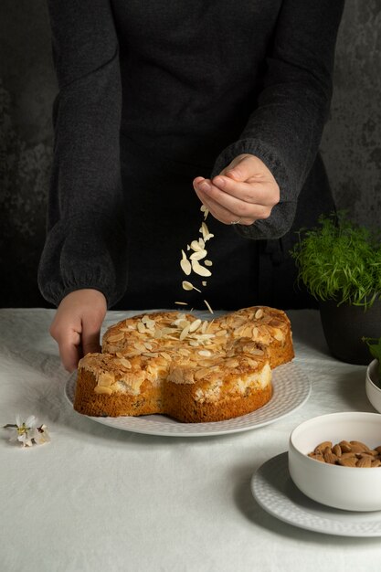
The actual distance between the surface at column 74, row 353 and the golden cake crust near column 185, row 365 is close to 0.7 ft.
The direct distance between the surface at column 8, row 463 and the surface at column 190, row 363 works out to 0.8 ft.
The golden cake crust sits 4.8 ft from the camera.
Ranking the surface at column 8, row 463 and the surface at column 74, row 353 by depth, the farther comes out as the surface at column 74, row 353.
